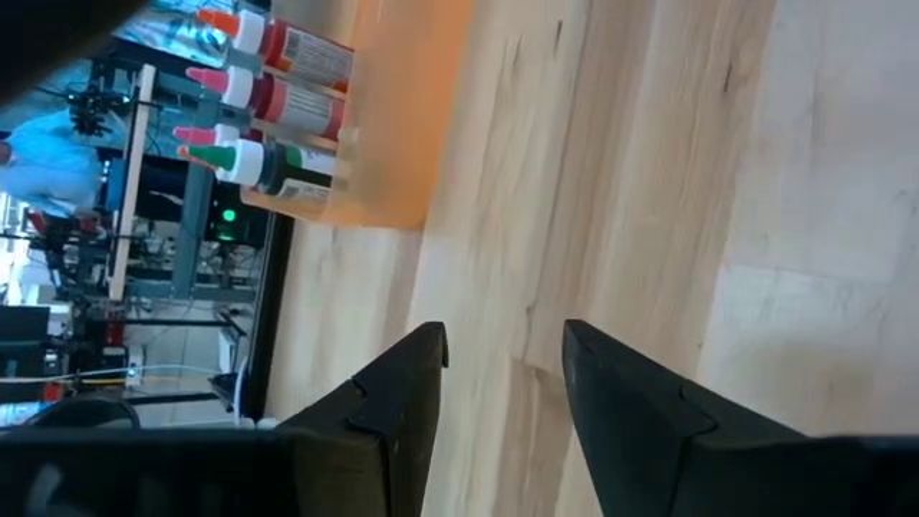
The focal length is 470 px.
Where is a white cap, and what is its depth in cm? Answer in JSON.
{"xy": [240, 79], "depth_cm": 32.2}
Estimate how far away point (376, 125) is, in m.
0.250
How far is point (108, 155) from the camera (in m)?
2.467
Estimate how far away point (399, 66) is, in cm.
25.4
